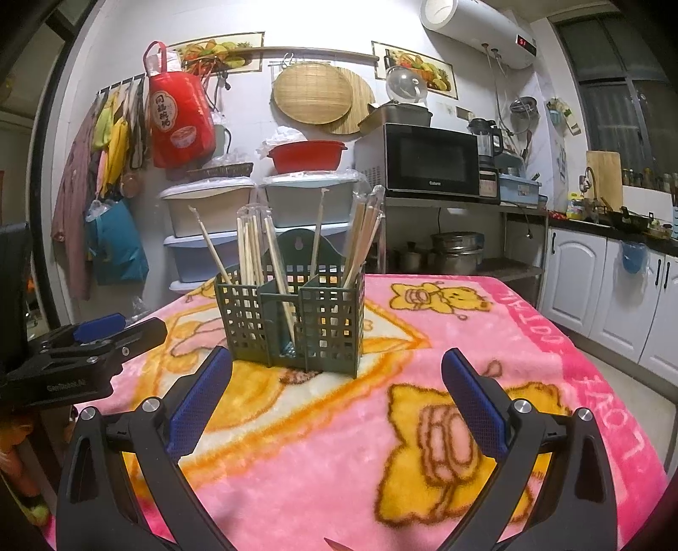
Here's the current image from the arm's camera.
Which sits closer to the camera, the surface at <480, 238> or the surface at <476, 480>, in this frame?
[A] the surface at <480, 238>
[B] the surface at <476, 480>

[B] the surface at <476, 480>

Which object, the surface at <231, 286> or the surface at <430, 217>, has more distance to the camera?
[A] the surface at <430, 217>
[B] the surface at <231, 286>

[A] the surface at <430, 217>

the depth at the surface at <518, 123>?
[A] 198.3 cm
[B] 131.8 cm
[C] 87.6 cm

[B] 131.8 cm

Find the distance between the surface at <368, 401> and the camera.
[A] 39.9 cm
[B] 24.2 cm

[B] 24.2 cm

Is the surface at <390, 408> more than 50 cm from where the picture was taken?
[A] Yes
[B] No

[B] No

